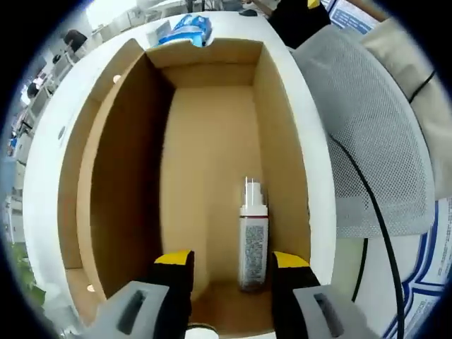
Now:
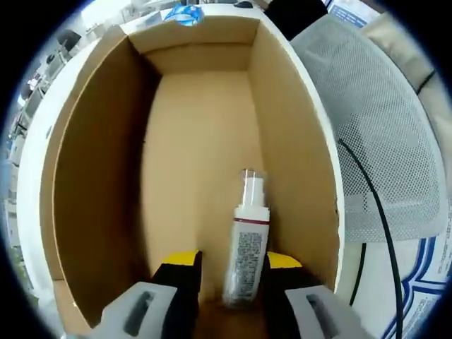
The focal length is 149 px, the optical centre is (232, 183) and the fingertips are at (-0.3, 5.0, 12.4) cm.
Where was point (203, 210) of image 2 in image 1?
[212, 210]
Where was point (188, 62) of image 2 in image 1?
[200, 78]
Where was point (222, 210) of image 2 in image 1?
[229, 209]
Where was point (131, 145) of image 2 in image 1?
[151, 152]
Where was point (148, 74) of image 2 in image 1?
[163, 87]
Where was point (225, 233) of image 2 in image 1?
[231, 228]
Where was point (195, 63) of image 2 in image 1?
[206, 79]
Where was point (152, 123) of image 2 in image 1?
[169, 132]
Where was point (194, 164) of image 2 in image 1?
[206, 171]
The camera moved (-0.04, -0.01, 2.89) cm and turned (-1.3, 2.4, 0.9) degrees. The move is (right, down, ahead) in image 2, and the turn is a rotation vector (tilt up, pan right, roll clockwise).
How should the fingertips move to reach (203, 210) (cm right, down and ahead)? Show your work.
Same point in image 1: (212, 210)
Lens distortion: small
With the camera's turn undone = (212, 210) rotated by (1.3, -2.4, -0.9) degrees = (206, 207)
Disparity in x = 206 - 203 = 3 px, too small to triangulate
Depth by eye ≈ 13.4 cm
Right of the camera = (x - centre x) · depth / focal length = (203 - 232) · 13.4 / 149 = -2.6 cm
Down from the camera = (y - centre y) · depth / focal length = (210 - 183) · 13.4 / 149 = 2.4 cm
Offset = (right, down, depth) - fingertips = (-2.6, 2.4, 13.4) - (-0.3, 5.0, 12.4) = (-2.3, -2.6, 1.0) cm
Is that point where the fingertips would close? no
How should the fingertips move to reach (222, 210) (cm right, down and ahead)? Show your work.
Same point in image 1: (229, 209)
Lens distortion: small
With the camera's turn undone = (229, 209) rotated by (1.3, -2.4, -0.9) degrees = (223, 206)
Disparity in y = 206 - 210 = -4 px, too small to triangulate
Depth by eye ≈ 13.6 cm
Right of the camera = (x - centre x) · depth / focal length = (222 - 232) · 13.6 / 149 = -0.9 cm
Down from the camera = (y - centre y) · depth / focal length = (210 - 183) · 13.6 / 149 = 2.5 cm
Offset = (right, down, depth) - fingertips = (-0.9, 2.5, 13.6) - (-0.3, 5.0, 12.4) = (-0.6, -2.5, 1.2) cm
Is that point where the fingertips would close? no
